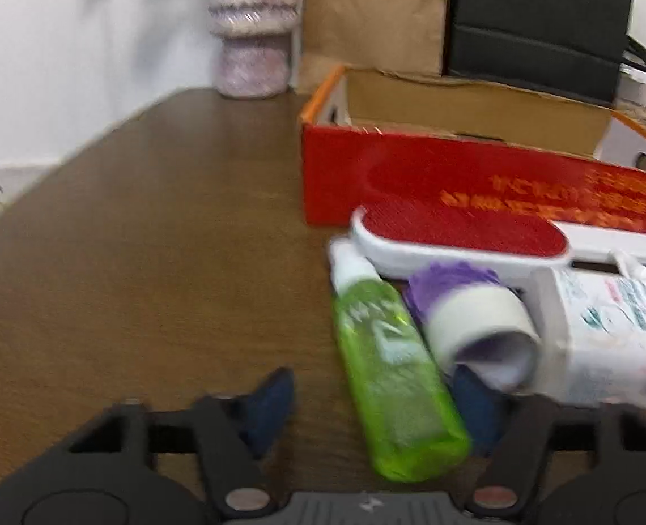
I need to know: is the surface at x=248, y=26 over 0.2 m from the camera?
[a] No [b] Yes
b
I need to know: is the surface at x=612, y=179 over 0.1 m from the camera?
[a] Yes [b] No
a
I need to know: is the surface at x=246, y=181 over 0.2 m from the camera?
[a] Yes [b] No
a
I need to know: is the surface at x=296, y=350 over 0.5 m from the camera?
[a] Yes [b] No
b
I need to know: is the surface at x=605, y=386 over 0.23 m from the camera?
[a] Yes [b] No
b
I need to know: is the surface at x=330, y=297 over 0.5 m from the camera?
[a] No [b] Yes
a
